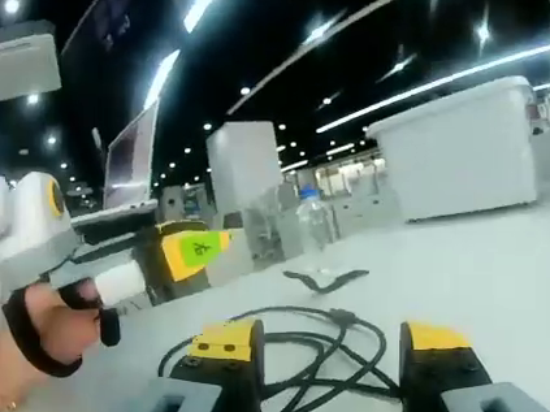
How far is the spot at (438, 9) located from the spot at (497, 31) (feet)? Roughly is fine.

In the real scene, the spot at (438, 9) and the spot at (497, 31) are separated by 4 feet, point to point.

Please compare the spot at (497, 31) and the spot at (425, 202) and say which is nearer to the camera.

When the spot at (497, 31) and the spot at (425, 202) are compared by distance to the camera, the closer is the spot at (425, 202).

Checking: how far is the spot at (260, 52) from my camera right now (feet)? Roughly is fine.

Along the camera's viewing axis, the spot at (260, 52) is 10 feet out.

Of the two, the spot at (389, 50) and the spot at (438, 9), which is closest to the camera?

Looking at the spot at (389, 50) and the spot at (438, 9), what sits nearer the lens is the spot at (438, 9).

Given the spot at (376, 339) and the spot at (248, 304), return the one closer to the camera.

Comparing the spot at (376, 339) with the spot at (248, 304), the nearer to the camera is the spot at (376, 339).

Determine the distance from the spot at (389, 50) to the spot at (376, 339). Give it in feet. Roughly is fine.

A string stretched from the spot at (389, 50) to the spot at (376, 339) would measure 14 feet.

